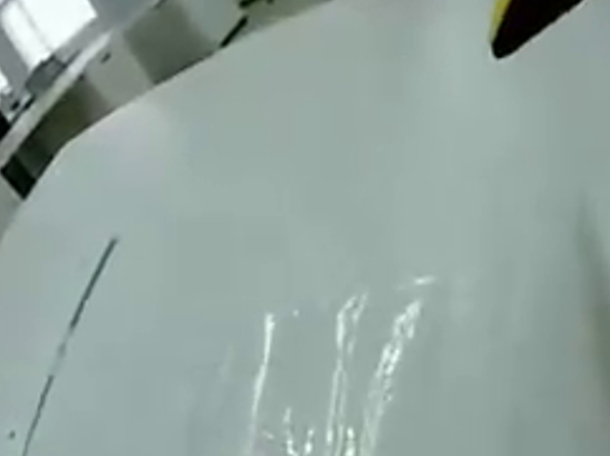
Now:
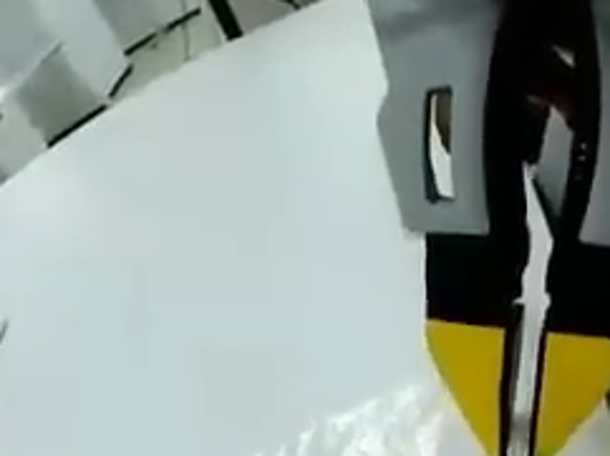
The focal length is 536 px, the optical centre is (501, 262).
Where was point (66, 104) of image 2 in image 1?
[177, 49]
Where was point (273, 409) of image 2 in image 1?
[454, 343]
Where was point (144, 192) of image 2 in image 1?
[287, 115]
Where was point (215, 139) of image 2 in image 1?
[370, 68]
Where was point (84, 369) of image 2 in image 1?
[206, 289]
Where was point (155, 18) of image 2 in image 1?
out of view
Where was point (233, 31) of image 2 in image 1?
out of view
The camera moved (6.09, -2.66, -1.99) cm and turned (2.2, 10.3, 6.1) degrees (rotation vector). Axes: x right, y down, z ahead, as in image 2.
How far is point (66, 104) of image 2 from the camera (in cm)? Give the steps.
Same point in image 1: (177, 49)
Lens distortion: too large to triangulate
Depth by eye ~ 304.4 cm
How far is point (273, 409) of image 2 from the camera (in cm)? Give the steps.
Same point in image 1: (454, 343)
Lens distortion: too large to triangulate
Depth by eye ~ 26.4 cm
